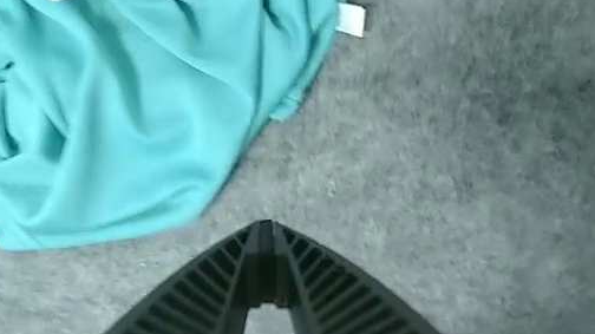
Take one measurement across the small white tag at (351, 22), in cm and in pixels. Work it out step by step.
Actual span ≈ 1.3 cm
Endpoints: (350, 35), (353, 5)
Apparent span = √((353 - 350)² + (35 - 5)²) = 30 px
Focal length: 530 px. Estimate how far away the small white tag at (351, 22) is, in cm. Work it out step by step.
Depth = focal length × actual span / apparent span = 530 × 1.3 / 30 = 23.0 cm
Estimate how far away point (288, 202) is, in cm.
26.0
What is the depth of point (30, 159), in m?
0.259
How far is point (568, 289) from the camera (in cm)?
24.2
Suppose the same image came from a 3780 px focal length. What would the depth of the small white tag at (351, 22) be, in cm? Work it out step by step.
Depth = focal length × actual span / apparent span = 3780 × 1.3 / 30 = 163.8 cm
